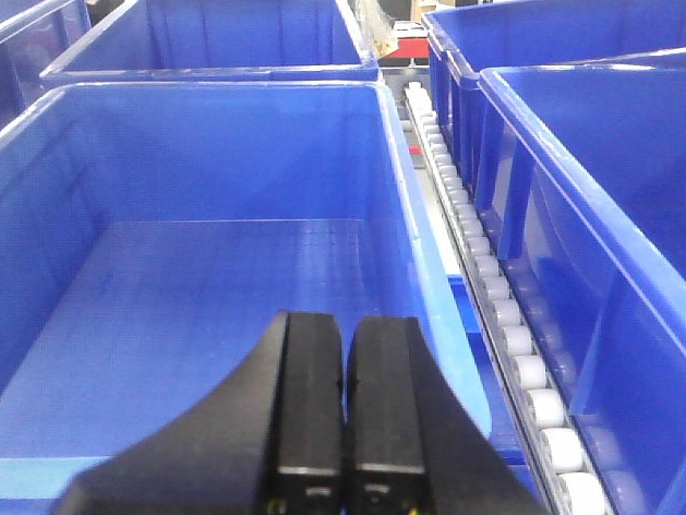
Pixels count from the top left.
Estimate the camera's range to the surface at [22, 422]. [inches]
15.6 in.
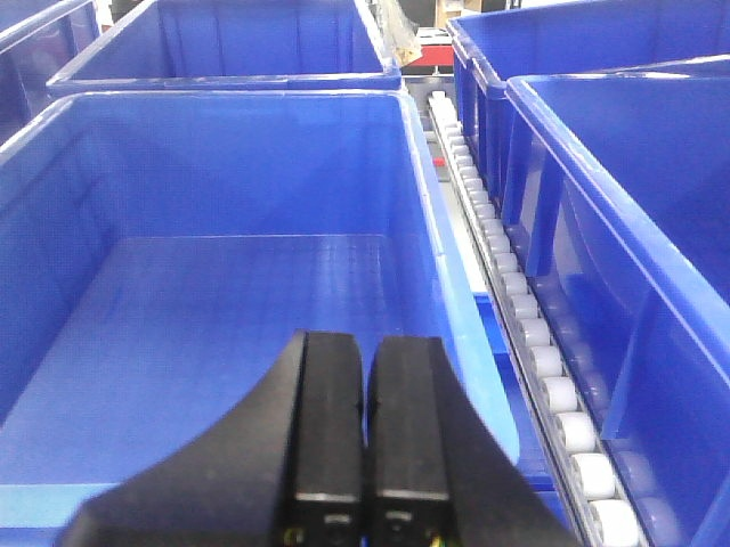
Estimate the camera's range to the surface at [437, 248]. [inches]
12.6 in.
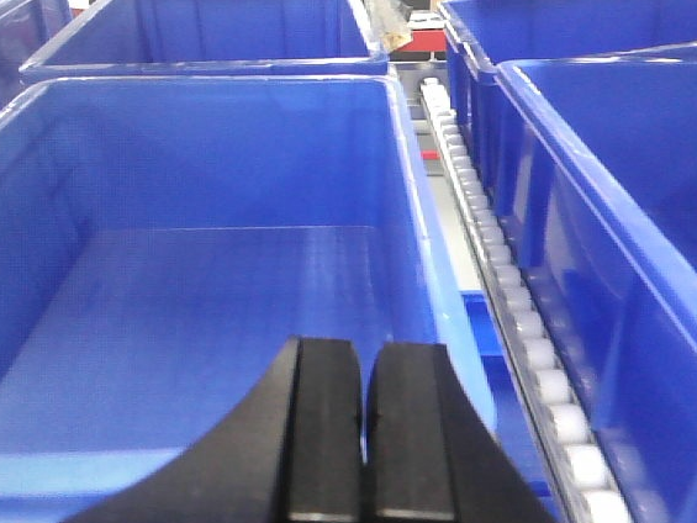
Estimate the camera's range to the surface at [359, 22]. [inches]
27.5 in.
